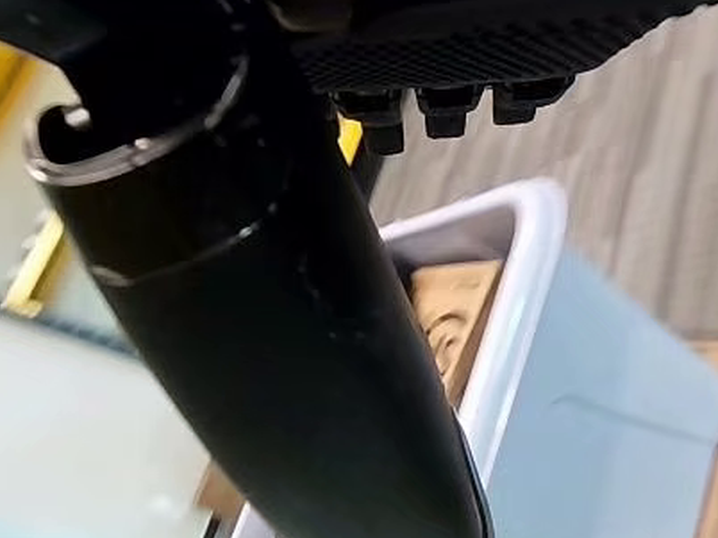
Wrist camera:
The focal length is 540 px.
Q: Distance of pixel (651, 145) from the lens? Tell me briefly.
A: Estimated at 993 millimetres.
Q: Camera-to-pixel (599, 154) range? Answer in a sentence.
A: Its depth is about 1119 millimetres.
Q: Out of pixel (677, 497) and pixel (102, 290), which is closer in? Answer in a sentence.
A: Pixel (102, 290) is closest.
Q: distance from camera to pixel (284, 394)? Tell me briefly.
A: Maybe 62 millimetres.
